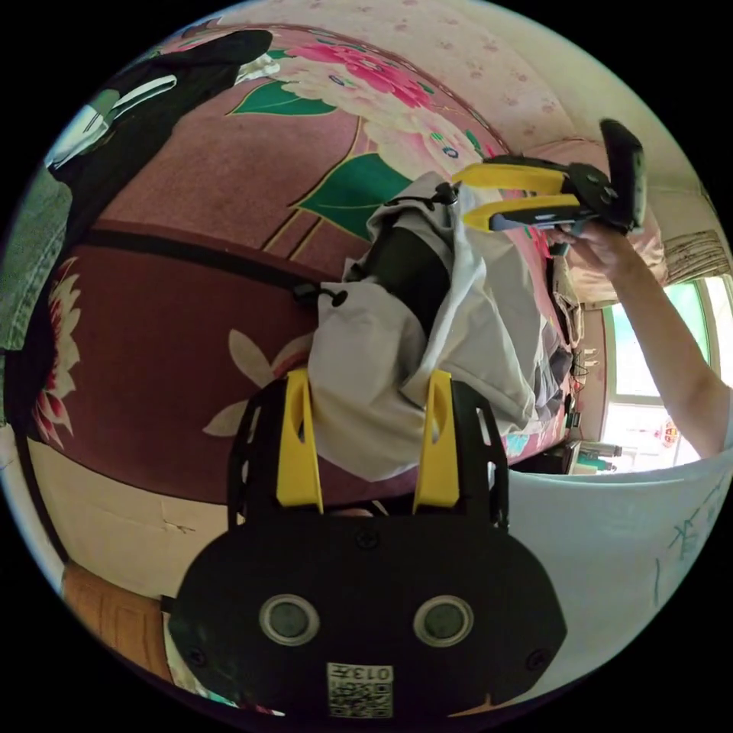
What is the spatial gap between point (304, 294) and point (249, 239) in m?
0.074

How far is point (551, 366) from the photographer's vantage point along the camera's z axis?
0.493m

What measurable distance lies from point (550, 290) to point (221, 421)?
113.5 cm

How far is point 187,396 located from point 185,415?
1.5 cm

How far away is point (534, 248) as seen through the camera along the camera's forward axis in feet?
2.128

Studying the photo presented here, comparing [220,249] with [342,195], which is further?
[342,195]

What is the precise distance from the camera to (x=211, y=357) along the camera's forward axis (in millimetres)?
138

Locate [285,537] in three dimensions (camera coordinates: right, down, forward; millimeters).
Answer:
(-22, 44, 45)

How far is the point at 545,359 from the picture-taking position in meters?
0.428

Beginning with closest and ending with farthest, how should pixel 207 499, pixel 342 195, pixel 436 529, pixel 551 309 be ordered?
pixel 436 529
pixel 207 499
pixel 342 195
pixel 551 309

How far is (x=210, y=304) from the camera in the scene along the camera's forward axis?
13.6cm

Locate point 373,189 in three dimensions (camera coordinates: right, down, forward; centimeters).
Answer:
(0.6, -23.5, 21.7)

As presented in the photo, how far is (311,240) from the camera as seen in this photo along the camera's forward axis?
0.581ft

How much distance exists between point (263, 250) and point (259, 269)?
0.062 feet

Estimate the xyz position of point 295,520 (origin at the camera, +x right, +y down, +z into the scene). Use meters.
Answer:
(-0.021, 0.041, 0.050)

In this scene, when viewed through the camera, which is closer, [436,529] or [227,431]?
[436,529]

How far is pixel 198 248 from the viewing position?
125 millimetres

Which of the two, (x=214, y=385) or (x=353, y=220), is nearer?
(x=214, y=385)

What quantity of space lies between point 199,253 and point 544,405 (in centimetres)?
64.5

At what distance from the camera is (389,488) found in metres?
0.240

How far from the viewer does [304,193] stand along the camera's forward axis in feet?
0.557

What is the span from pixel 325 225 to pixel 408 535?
0.241 metres

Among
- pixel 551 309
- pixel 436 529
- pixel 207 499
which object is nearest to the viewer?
pixel 436 529
